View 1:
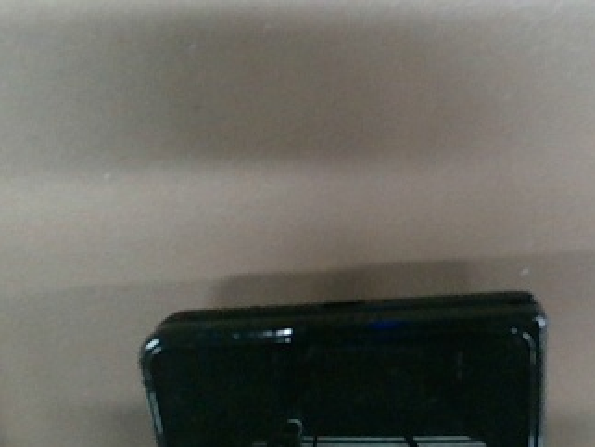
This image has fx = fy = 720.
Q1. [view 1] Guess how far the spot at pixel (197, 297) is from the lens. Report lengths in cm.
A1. I'd estimate 16.3 centimetres.

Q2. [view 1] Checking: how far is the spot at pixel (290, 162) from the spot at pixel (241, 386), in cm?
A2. Just about 4.7 centimetres.

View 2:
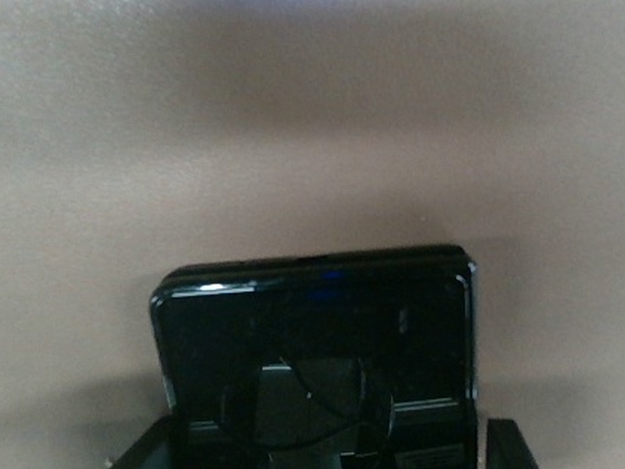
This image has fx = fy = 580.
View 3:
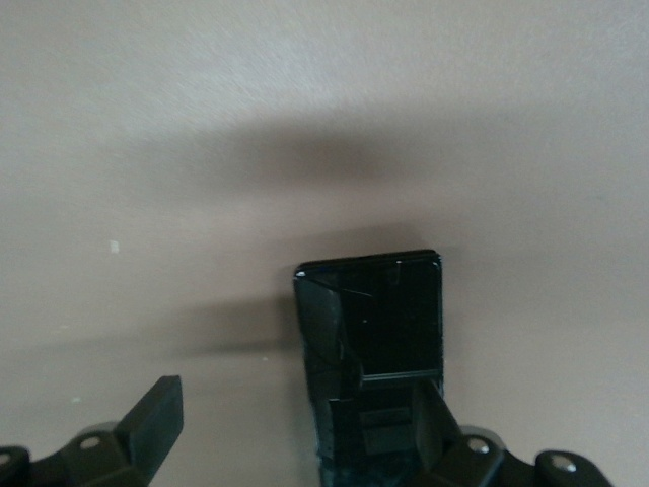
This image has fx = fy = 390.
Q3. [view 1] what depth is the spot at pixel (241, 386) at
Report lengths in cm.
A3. Its depth is about 13.5 centimetres.

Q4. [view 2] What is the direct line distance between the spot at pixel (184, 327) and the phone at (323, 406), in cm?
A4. About 3.8 centimetres apart.

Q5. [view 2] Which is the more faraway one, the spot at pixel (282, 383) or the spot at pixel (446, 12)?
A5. That would be the spot at pixel (282, 383).

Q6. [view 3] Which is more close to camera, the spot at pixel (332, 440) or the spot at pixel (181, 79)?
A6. The spot at pixel (181, 79) is nearer.

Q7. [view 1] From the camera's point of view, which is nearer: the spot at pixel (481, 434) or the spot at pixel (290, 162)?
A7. The spot at pixel (481, 434), it seems.

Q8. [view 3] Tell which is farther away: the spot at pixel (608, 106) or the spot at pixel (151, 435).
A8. I think the spot at pixel (608, 106).

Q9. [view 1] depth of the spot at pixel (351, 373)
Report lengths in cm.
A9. Close to 13.1 centimetres.

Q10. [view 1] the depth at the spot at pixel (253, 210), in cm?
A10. Roughly 15.6 centimetres from the viewpoint.

